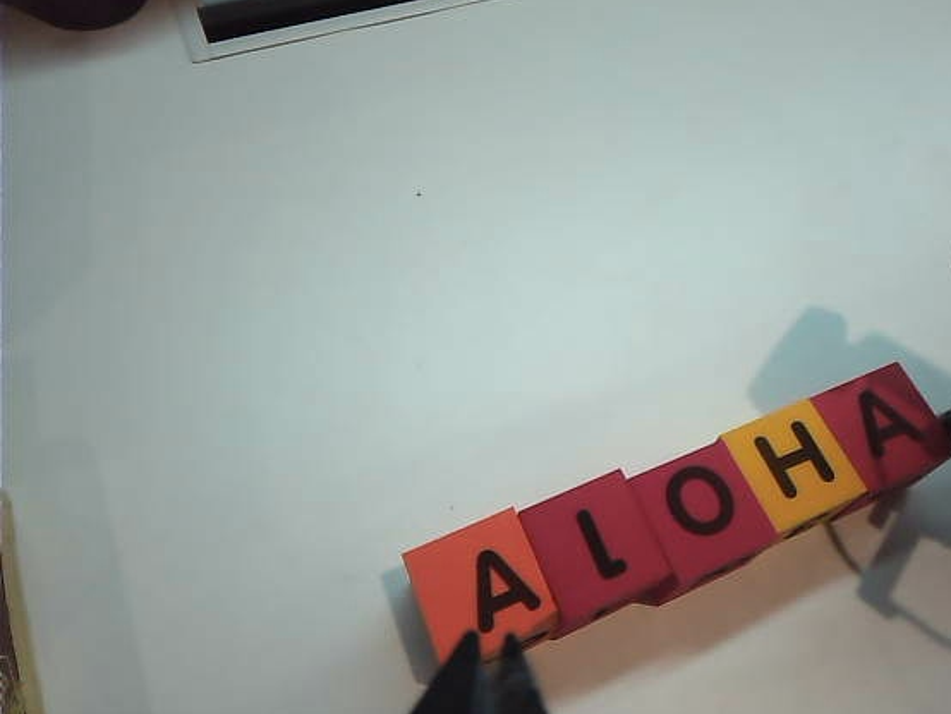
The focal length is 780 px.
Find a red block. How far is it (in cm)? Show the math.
Location: (596, 548)
Endpoints: (561, 492), (615, 608)
Size in the image = √((615 − 561)² + (608 − 492)²) = 128 px
Actual size ≈ 5.3 cm
Depth = focal length × actual size ÷ size in the image = 780 × 5.3 ÷ 128 = 32.3 cm
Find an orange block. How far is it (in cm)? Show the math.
Location: (478, 580)
Endpoints: (424, 616), (538, 568)
Size in the image = √((538 − 424)² + (616 − 568)²) = 124 px
Actual size ≈ 5.0 cm
Depth = focal length × actual size ÷ size in the image = 780 × 5.0 ÷ 124 = 31.5 cm
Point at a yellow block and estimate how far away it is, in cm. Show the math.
Location: (799, 471)
Endpoints: (765, 415), (825, 515)
Size in the image = √((825 − 765)² + (515 − 415)²) = 117 px
Actual size ≈ 5.3 cm
Depth = focal length × actual size ÷ size in the image = 780 × 5.3 ÷ 117 = 35.3 cm
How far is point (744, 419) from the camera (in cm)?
43.0
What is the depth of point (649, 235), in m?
0.487
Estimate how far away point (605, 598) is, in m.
0.327
